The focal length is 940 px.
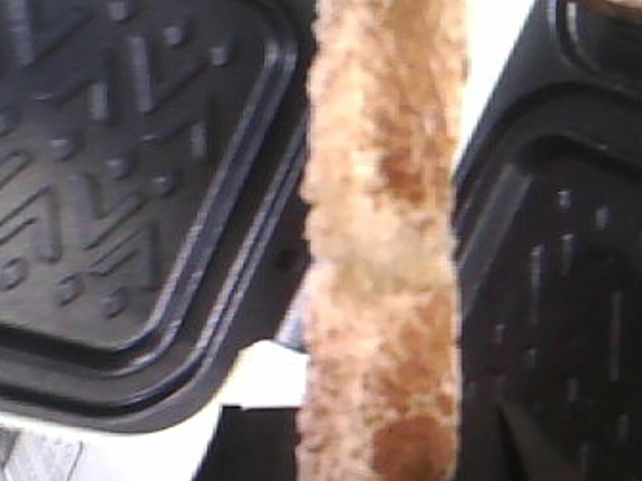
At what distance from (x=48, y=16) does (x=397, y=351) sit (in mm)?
143

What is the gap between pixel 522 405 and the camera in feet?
0.66

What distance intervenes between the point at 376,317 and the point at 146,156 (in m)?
0.14

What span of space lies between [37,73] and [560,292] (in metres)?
0.12

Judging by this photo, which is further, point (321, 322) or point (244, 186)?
point (244, 186)

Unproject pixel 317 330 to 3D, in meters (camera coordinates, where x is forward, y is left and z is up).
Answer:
(0.102, 0.000, -0.010)

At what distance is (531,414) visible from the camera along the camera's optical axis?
0.20m

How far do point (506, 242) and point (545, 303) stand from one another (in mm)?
20

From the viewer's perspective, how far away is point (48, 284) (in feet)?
0.73

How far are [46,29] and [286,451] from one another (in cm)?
13.3

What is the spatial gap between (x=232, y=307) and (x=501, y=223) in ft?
0.23

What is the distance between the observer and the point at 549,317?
7.97 inches

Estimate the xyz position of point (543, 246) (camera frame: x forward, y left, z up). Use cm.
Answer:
(20.8, -4.9, -0.1)

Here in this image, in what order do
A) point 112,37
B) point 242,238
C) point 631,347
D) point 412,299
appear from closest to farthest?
1. point 412,299
2. point 631,347
3. point 112,37
4. point 242,238

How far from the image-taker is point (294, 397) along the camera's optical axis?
254 mm

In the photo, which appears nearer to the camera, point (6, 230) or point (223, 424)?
point (223, 424)

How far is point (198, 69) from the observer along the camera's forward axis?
223 millimetres

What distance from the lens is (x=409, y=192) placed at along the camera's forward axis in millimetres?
97

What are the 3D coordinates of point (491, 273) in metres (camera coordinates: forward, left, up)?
(0.219, -0.040, -0.008)

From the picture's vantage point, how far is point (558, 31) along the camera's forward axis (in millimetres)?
219

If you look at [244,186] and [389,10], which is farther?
[244,186]

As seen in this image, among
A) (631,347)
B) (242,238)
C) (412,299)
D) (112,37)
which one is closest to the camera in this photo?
(412,299)

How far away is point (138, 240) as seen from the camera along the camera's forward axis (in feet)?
0.75
